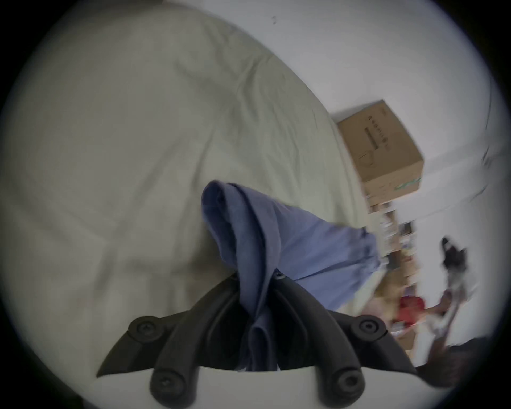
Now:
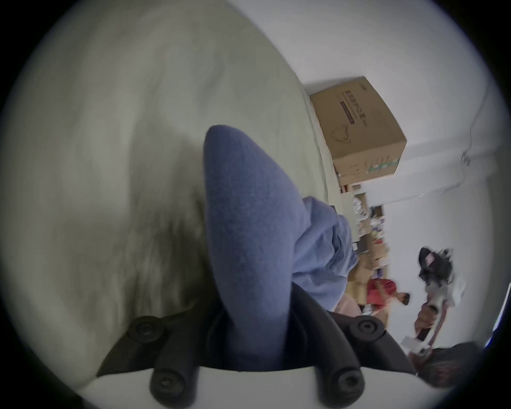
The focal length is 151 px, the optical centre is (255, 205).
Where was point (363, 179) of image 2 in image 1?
[390, 198]
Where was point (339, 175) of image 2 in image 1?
[369, 196]
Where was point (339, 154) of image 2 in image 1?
[368, 177]
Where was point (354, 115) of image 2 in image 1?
[377, 140]
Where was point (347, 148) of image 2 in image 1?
[374, 172]
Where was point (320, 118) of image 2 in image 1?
[349, 145]
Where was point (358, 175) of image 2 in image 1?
[385, 195]
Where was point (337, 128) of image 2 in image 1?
[364, 153]
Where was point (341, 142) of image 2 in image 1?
[368, 166]
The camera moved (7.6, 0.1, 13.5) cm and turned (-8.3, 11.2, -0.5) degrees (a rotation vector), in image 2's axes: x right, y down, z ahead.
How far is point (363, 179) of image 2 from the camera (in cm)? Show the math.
In image 1: (390, 198)
Lens distortion: too large to triangulate
Depth: about 96.2 cm
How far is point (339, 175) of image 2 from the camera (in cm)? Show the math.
In image 1: (369, 196)
Lens distortion: too large to triangulate
Depth: about 91.2 cm
